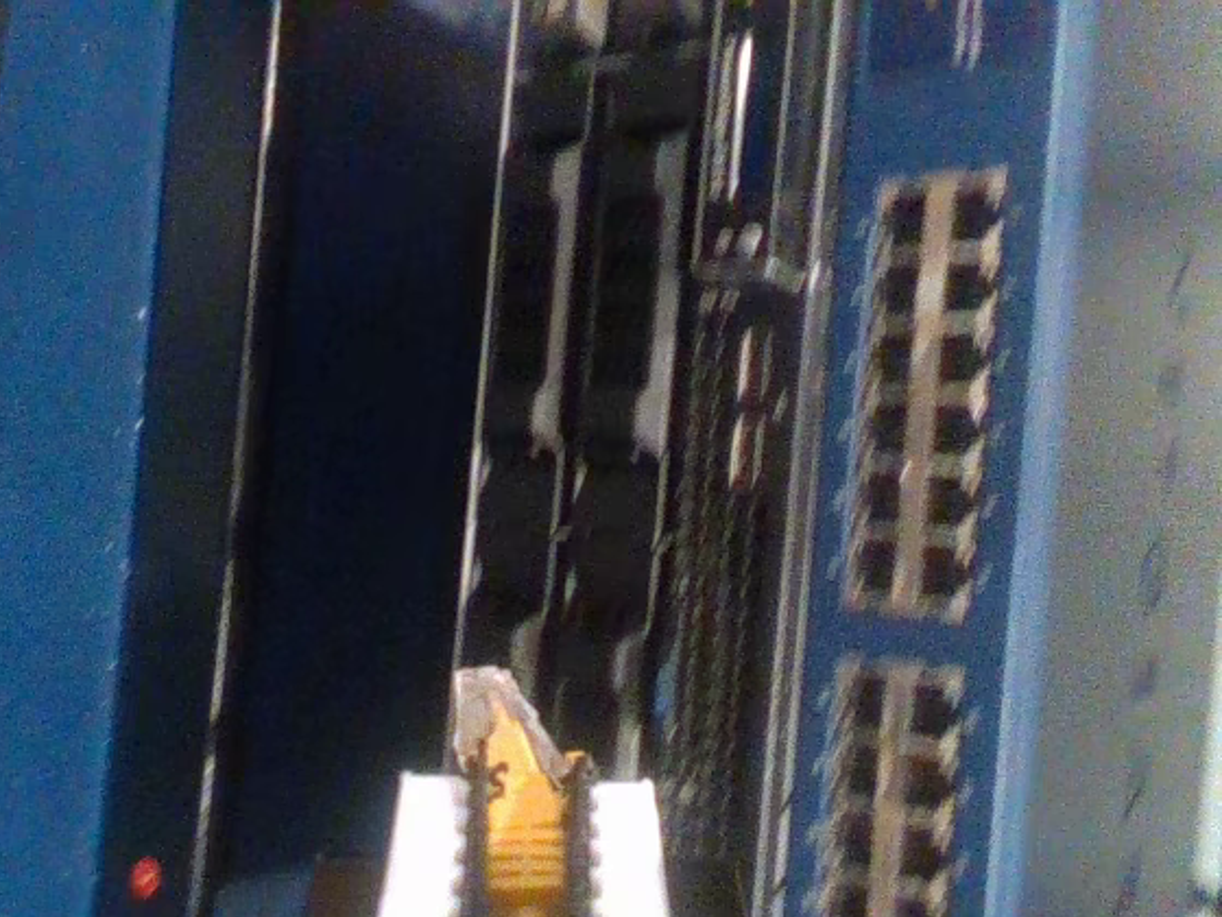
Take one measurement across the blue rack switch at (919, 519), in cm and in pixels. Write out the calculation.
True span ≈ 4.6 cm
Edge pixels: (815, 510), (1050, 532)
Span in the image = √((1050 − 815)² + (532 − 510)²) = 236 px
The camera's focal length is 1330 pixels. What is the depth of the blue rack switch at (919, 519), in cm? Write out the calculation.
Distance = focal length × true span / span in the image = 1330 × 4.6 / 236 = 25.9 cm
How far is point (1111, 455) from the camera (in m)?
0.309
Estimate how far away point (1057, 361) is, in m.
0.266
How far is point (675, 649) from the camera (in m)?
0.290
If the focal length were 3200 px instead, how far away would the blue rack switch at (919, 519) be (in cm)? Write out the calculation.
Distance = focal length × true span / span in the image = 3200 × 4.6 / 236 = 62.4 cm
